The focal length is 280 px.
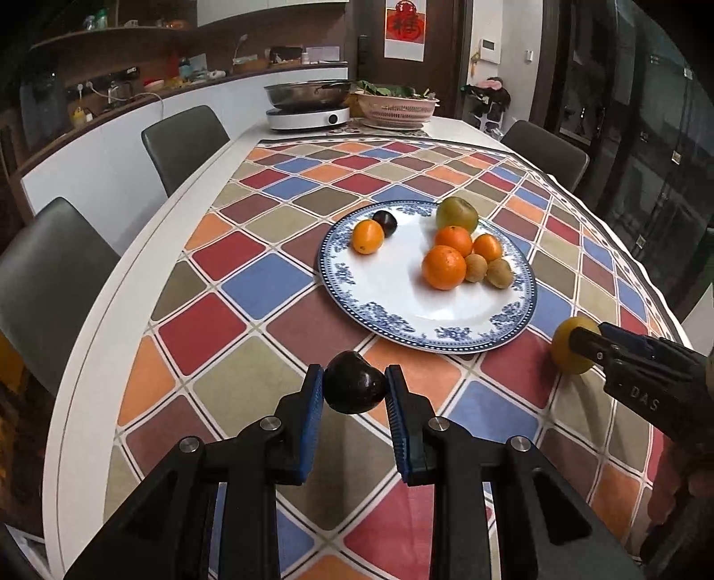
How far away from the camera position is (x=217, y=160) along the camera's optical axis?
0.515 metres

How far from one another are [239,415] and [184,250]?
224 millimetres

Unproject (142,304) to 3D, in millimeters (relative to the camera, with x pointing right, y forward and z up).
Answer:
(-222, 226, -1)

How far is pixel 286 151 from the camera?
20.43 inches

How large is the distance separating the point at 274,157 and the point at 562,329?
56.2 cm

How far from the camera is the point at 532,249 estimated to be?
29.6 centimetres

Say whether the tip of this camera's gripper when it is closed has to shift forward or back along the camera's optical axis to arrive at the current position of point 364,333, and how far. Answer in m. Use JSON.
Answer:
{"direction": "forward", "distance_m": 0.080}

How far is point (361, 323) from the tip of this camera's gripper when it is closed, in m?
0.072

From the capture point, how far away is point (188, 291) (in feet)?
0.783

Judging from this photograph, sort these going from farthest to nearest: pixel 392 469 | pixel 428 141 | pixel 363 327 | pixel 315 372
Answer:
pixel 428 141 → pixel 363 327 → pixel 392 469 → pixel 315 372

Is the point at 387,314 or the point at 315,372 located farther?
the point at 387,314

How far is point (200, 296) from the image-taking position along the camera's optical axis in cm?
23.4

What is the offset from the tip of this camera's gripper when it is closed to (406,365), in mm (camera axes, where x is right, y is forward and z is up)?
(38, 61, -10)

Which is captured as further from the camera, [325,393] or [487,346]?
[487,346]

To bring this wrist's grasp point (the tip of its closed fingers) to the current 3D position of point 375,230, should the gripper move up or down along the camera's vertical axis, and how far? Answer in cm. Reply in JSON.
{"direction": "up", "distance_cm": 10.5}

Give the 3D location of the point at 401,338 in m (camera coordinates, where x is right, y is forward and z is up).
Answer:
(0.034, 0.191, -0.025)

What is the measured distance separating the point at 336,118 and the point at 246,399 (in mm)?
712

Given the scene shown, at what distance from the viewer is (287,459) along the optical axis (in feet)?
0.217

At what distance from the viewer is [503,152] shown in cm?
63.1

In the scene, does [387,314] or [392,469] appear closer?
[392,469]

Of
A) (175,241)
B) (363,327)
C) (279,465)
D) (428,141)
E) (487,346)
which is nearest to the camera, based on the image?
(279,465)

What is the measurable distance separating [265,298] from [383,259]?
0.384 ft

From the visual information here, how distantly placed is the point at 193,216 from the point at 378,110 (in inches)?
22.03

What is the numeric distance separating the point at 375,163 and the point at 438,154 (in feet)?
0.584

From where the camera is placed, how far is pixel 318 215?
0.326m

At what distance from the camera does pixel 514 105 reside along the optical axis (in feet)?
4.551

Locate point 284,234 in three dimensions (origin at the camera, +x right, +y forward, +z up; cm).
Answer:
(-7.9, 30.0, 7.9)
